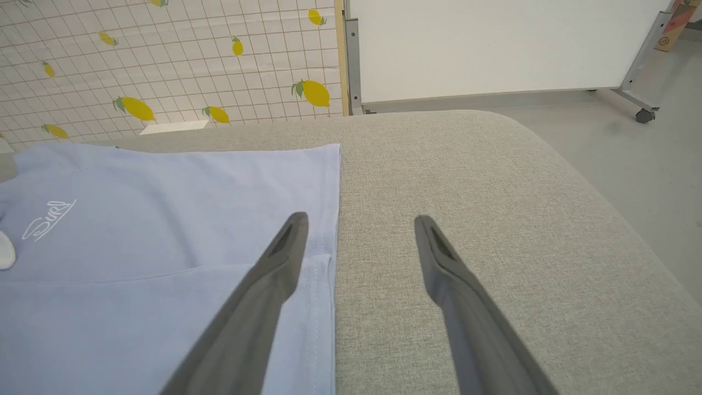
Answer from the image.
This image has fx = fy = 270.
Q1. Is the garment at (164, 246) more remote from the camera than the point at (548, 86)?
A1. No

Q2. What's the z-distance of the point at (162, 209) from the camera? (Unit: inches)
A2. Maybe 11.0 in.

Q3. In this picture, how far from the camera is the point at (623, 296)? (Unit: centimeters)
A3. Close to 20.5 cm.

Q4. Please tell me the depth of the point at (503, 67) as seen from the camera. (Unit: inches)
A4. Somewhere near 41.0 in.

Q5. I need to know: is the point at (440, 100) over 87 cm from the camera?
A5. Yes

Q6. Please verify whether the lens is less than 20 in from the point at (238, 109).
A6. No

